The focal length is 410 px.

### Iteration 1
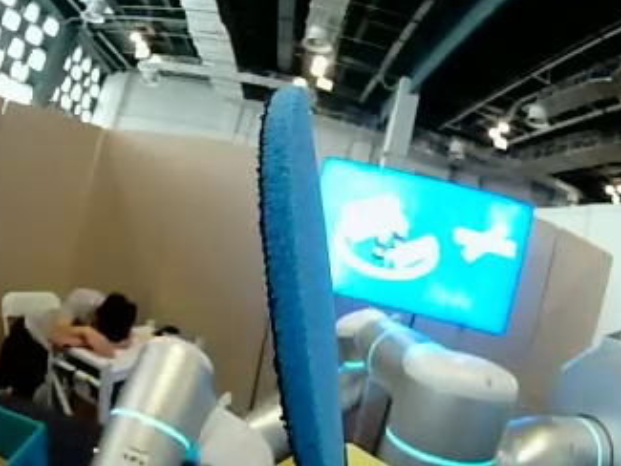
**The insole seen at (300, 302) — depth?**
About 0.07 metres.

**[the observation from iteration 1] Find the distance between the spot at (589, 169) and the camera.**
About 6.08 metres.

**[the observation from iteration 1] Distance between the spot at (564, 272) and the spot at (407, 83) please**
About 4.74 metres.


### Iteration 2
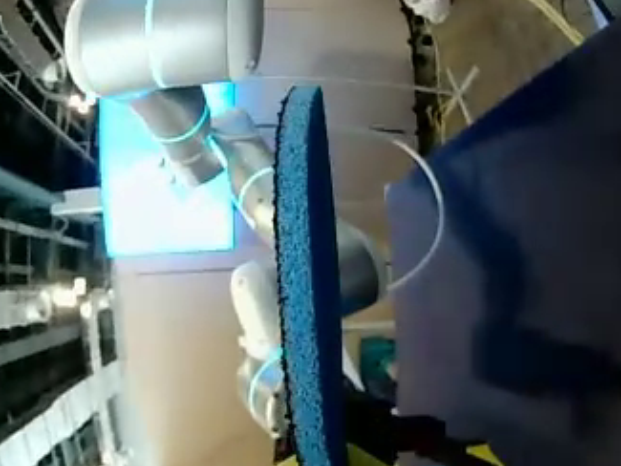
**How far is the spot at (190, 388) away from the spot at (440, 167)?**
About 2.11 metres.

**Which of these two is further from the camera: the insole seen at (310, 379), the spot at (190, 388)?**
The spot at (190, 388).

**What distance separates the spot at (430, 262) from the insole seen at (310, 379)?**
About 0.80 metres.

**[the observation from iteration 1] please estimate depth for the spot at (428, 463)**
About 0.31 metres.

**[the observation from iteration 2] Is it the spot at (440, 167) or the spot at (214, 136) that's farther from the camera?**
The spot at (440, 167).


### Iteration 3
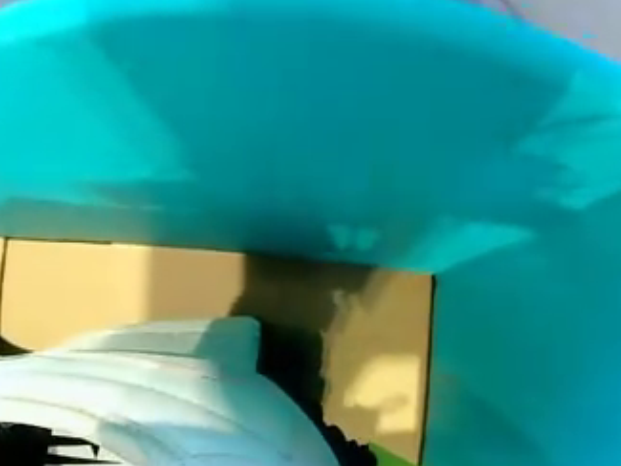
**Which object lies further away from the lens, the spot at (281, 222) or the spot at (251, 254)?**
The spot at (251, 254).

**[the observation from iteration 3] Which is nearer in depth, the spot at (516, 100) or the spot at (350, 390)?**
The spot at (516, 100).

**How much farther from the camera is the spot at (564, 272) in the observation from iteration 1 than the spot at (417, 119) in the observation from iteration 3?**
2.18 metres.


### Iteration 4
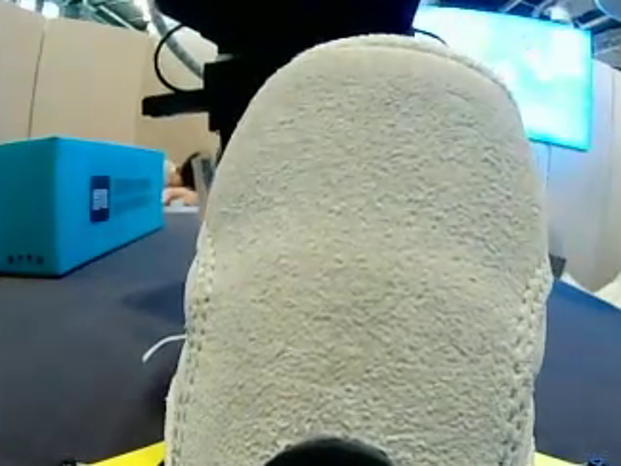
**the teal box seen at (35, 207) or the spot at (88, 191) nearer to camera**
The teal box seen at (35, 207).

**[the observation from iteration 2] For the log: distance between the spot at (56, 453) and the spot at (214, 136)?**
About 6.30 metres.

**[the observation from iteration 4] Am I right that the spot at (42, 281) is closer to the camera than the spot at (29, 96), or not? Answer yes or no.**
Yes.

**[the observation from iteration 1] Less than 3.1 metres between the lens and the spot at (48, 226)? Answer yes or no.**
Yes.

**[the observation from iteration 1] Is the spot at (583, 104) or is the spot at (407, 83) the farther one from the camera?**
The spot at (407, 83).

